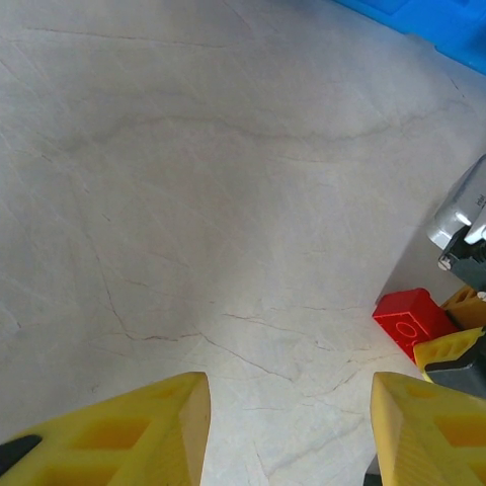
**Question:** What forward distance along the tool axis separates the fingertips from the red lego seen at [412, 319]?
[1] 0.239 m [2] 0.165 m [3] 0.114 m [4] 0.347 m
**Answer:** 3

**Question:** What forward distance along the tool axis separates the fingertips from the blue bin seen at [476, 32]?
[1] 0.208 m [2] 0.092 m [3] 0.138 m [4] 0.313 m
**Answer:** 1

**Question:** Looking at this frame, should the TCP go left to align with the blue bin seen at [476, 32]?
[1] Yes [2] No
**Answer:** 2

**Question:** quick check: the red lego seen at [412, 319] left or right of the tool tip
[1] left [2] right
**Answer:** 2

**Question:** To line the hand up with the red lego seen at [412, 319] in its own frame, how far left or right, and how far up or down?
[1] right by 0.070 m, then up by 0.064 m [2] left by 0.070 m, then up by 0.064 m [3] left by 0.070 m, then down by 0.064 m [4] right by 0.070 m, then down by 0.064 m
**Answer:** 4

